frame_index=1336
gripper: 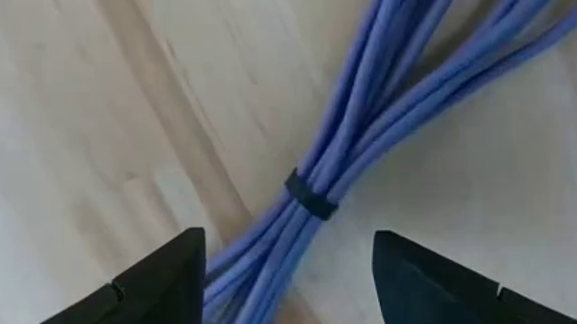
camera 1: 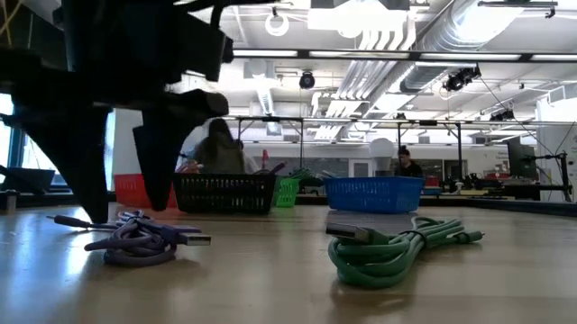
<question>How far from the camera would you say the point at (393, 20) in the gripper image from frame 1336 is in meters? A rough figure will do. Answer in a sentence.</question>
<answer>Seen from the camera, the point at (393, 20) in the gripper image from frame 1336 lies at a depth of 0.10 m.</answer>
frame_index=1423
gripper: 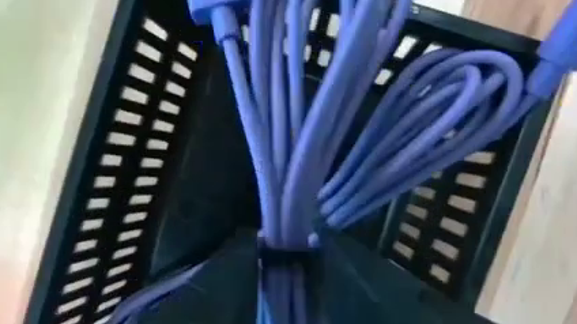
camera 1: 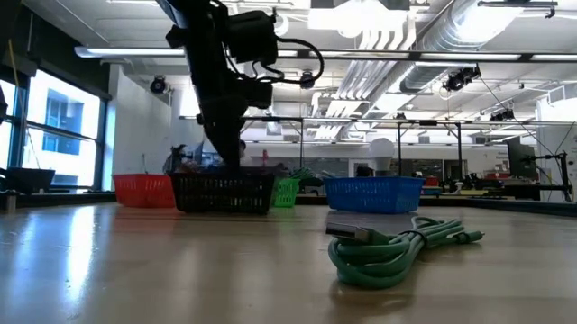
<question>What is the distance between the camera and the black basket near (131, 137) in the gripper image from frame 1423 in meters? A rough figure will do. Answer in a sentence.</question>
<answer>Measured from the camera, the black basket near (131, 137) in the gripper image from frame 1423 is 0.14 m away.</answer>
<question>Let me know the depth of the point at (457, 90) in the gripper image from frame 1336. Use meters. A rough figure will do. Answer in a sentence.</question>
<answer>From where the picture was taken, the point at (457, 90) in the gripper image from frame 1336 is about 0.11 m away.</answer>
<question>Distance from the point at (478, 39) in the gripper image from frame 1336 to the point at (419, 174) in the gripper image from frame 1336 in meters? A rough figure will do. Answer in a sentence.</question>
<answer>The distance separating the point at (419, 174) in the gripper image from frame 1336 and the point at (478, 39) in the gripper image from frame 1336 is roughly 0.04 m.</answer>
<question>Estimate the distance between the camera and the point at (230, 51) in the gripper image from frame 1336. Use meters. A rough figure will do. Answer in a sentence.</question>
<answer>Measured from the camera, the point at (230, 51) in the gripper image from frame 1336 is 0.12 m away.</answer>
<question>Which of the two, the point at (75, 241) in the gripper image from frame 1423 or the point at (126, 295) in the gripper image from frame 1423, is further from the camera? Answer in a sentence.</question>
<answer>Out of the point at (75, 241) in the gripper image from frame 1423 and the point at (126, 295) in the gripper image from frame 1423, the one further from the camera is the point at (126, 295) in the gripper image from frame 1423.</answer>
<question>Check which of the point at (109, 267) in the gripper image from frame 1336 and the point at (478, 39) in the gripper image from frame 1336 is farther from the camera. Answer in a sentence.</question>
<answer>Comparing the point at (109, 267) in the gripper image from frame 1336 with the point at (478, 39) in the gripper image from frame 1336, the object at greater depth is the point at (109, 267) in the gripper image from frame 1336.</answer>
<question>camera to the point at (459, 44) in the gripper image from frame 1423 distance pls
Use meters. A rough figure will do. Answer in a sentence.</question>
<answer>Seen from the camera, the point at (459, 44) in the gripper image from frame 1423 lies at a depth of 0.12 m.</answer>
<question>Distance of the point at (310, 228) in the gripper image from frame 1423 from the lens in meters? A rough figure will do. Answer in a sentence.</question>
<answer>In camera coordinates, the point at (310, 228) in the gripper image from frame 1423 has a depth of 0.10 m.</answer>
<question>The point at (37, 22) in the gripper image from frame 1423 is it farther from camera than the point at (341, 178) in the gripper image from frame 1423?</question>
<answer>yep</answer>
